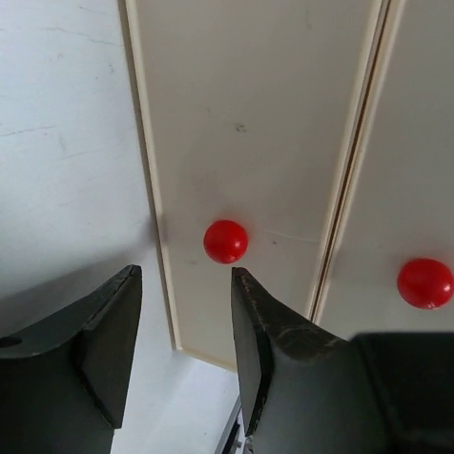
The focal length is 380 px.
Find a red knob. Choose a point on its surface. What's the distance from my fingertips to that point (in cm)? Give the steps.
Where the fingertips would meet: at (185, 274), depth ≈ 14.9 cm
Red knob: at (425, 280), depth ≈ 13.3 cm
Forward = object depth - fingertip depth = 13.3 - 14.9 = -1.6 cm
Right of the fingertips ≈ 8.6 cm
Down from the fingertips ≈ 0.1 cm
Total distance = √(forward² + right² + down²) = √((-1.6)² + 8.6² + 0.1²) = 8.7 cm
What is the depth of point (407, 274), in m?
0.136
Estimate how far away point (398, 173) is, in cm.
11.7
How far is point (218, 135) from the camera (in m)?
0.138
